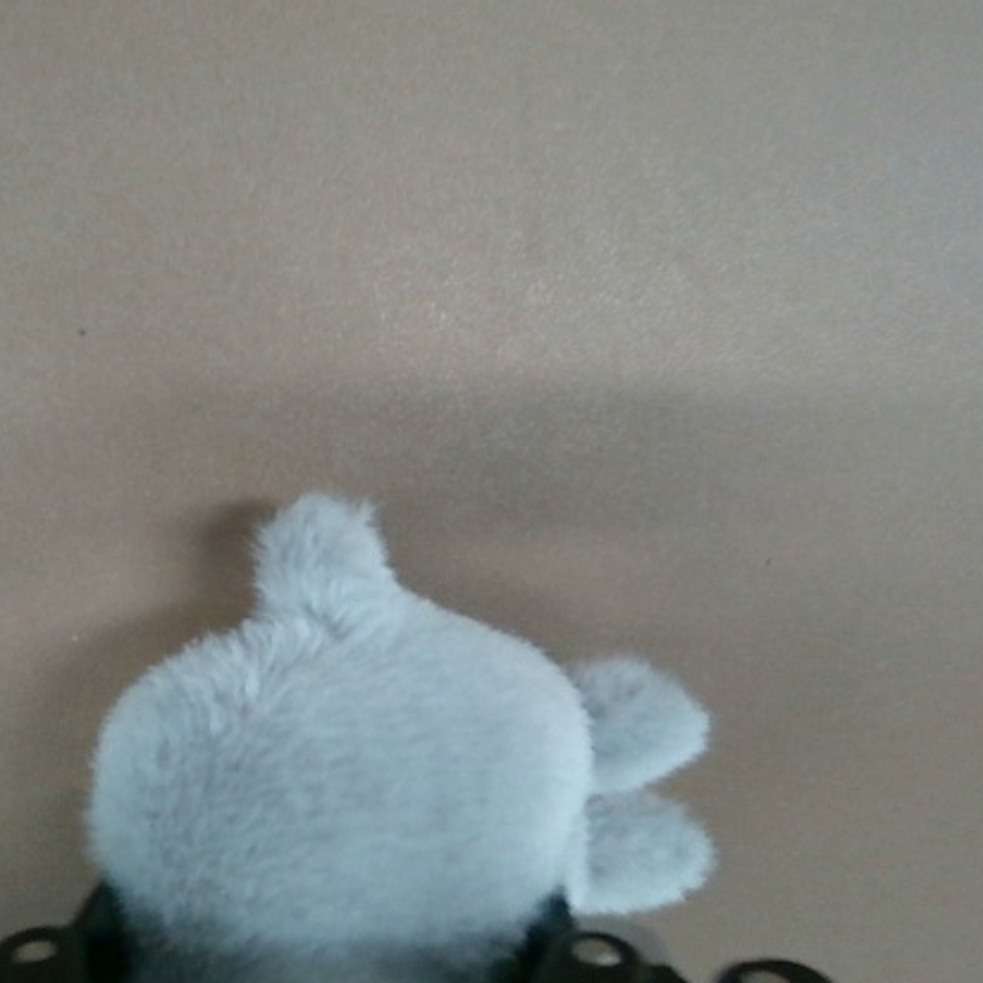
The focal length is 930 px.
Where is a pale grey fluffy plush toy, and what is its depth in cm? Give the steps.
Position in the image: (342, 793)
Edges: (146, 673), (497, 965)
Size in the image = √((497 - 146)² + (965 - 673)²) = 457 px
True size ≈ 6.0 cm
Depth = focal length · true size / size in the image = 930 · 6.0 / 457 = 12.2 cm
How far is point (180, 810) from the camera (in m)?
0.118
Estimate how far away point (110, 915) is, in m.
0.128
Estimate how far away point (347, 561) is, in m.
0.138
